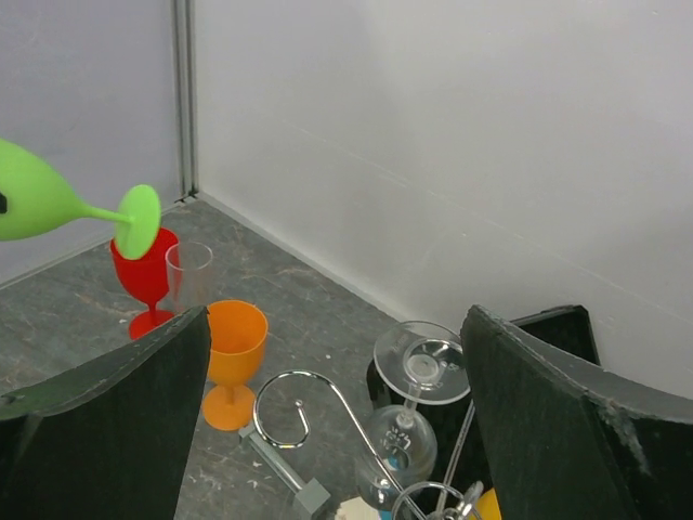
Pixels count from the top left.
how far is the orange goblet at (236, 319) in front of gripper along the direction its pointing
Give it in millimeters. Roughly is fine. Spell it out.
Two hundred twenty-seven millimetres.

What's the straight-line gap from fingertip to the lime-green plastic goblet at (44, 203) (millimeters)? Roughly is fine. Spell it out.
Three hundred seventeen millimetres.

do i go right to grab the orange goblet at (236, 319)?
No.

